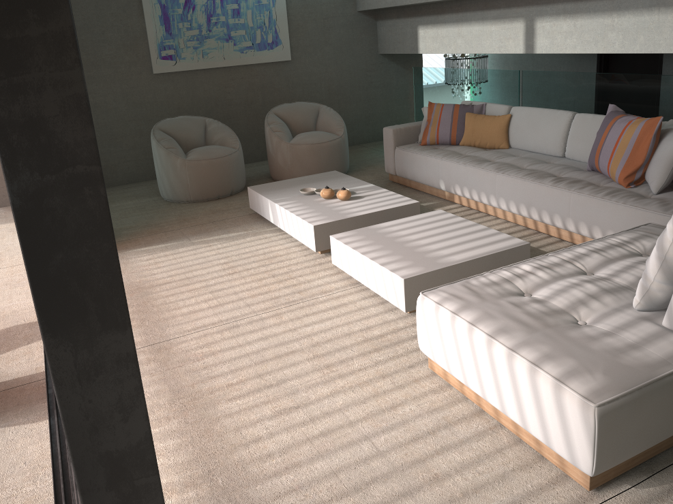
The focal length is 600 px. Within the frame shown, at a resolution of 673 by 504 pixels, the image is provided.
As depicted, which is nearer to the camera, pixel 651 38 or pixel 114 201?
pixel 651 38

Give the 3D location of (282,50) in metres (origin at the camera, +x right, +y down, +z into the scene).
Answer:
(-0.68, -2.53, 7.39)

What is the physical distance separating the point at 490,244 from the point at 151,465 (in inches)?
115

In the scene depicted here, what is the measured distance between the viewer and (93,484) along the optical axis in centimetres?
98

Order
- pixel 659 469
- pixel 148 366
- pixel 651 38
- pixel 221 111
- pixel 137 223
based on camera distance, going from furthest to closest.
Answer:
pixel 221 111, pixel 137 223, pixel 651 38, pixel 148 366, pixel 659 469

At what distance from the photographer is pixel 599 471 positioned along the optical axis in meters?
2.01

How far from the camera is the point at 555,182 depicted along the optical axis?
423 cm

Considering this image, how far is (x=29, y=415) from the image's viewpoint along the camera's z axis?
2.81 metres

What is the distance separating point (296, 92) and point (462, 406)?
5.85 m

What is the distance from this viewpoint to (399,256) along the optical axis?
3569 millimetres

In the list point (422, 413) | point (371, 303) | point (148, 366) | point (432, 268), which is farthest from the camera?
point (371, 303)

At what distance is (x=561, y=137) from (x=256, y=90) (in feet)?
13.0

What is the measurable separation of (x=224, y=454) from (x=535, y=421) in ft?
3.88

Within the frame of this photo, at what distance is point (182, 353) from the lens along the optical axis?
3.20m

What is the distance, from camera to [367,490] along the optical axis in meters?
2.19

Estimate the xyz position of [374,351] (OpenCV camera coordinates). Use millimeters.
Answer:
(191, 494, 3072)

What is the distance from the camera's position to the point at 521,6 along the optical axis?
559 cm

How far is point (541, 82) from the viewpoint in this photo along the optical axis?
626cm

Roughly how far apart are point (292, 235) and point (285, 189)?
2.50 ft

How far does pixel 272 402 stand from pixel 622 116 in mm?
3162

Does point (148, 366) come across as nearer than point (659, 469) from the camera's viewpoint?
No

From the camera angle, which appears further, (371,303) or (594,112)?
(594,112)

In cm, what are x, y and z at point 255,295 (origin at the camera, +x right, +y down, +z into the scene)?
(-51, 27, 381)
